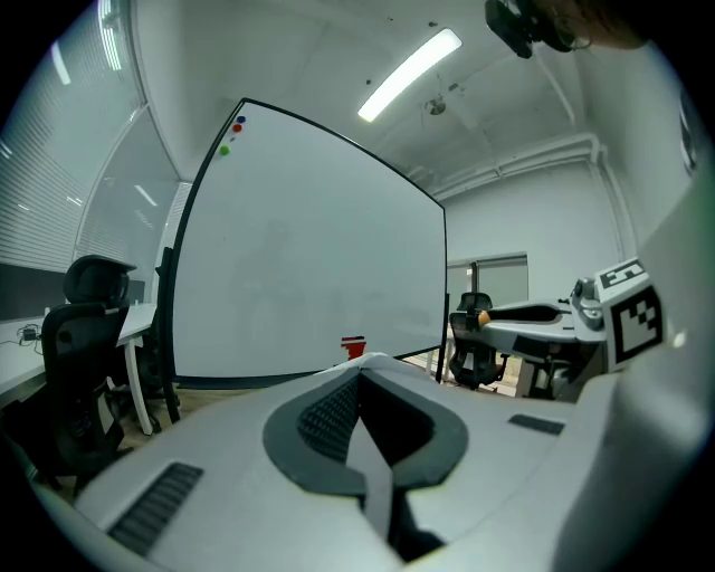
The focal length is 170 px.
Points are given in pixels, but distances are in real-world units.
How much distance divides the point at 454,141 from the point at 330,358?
10.919ft

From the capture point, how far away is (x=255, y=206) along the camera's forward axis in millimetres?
400

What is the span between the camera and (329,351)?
519 millimetres

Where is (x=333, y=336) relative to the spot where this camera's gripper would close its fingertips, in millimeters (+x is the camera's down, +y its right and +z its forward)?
(110, -86, 420)

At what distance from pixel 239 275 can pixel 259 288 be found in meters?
0.063

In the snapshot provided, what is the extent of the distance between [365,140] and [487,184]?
2.168 meters

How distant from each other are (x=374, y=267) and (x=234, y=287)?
1.533 ft

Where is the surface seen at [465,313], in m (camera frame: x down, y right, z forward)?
(0.257, 1.025, 1.440)

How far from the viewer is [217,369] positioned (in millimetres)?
334

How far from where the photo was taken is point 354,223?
1.926 feet

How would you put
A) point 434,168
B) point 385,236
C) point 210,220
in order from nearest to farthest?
point 210,220 → point 385,236 → point 434,168

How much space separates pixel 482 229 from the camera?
2196 mm

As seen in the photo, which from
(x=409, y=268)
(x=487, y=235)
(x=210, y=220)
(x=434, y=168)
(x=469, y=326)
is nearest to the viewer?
(x=210, y=220)

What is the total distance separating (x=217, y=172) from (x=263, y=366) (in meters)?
0.557

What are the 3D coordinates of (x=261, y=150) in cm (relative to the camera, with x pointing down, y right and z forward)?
(-42.4, -29.7, 39.7)

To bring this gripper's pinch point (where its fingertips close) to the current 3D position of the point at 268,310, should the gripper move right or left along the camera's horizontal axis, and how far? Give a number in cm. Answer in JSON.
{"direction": "left", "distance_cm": 24.7}

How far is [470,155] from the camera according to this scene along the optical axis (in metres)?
2.048

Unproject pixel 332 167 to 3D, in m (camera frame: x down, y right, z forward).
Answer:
(-0.438, -0.093, 0.538)

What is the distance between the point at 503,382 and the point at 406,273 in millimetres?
1815

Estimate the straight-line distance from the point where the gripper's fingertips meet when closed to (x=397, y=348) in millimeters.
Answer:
648

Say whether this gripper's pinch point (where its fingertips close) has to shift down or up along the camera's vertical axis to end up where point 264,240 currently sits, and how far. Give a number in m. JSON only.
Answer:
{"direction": "up", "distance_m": 0.178}

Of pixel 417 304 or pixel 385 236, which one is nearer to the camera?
pixel 385 236

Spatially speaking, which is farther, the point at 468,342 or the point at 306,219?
the point at 468,342

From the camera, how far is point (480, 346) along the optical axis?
4.303ft

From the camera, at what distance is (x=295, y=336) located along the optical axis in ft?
1.510

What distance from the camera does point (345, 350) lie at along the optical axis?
1.817 ft

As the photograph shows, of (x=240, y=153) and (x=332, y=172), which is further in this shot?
(x=332, y=172)
